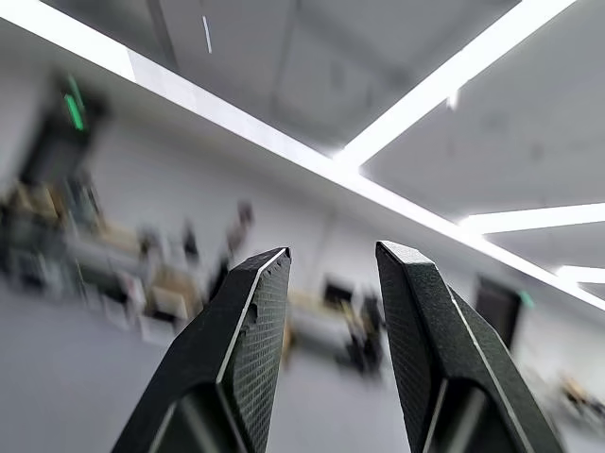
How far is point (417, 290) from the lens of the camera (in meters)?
0.065

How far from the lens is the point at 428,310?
0.061 metres

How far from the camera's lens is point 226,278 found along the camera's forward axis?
0.072 m

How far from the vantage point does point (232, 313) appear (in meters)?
0.063

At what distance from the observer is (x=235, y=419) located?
0.058 meters

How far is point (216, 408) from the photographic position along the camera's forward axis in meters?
0.055
